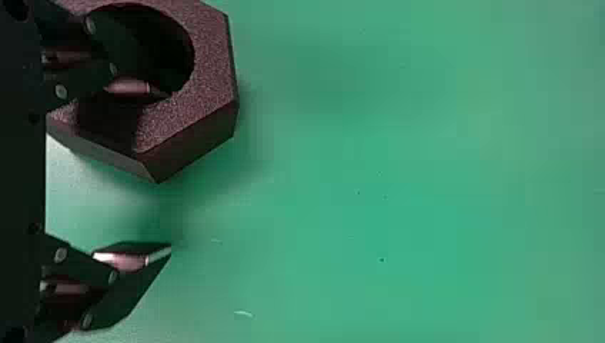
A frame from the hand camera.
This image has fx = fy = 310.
Between the spot at x=356, y=133 and the spot at x=264, y=220, how far is it, in inches? Leave out the unit.
3.6
Which is at less depth: the spot at x=264, y=220 or the spot at x=356, y=133?
spot at x=264, y=220
By what amount is the spot at x=490, y=117 deeper than the spot at x=327, y=107, in inches? Leave out the unit.
1.6
How far from the camera would you say the spot at x=498, y=310 is, in inches? Leave out the unit.
8.7
Of the spot at x=552, y=217 and the spot at x=443, y=290, which is a longer way from the camera?
spot at x=552, y=217
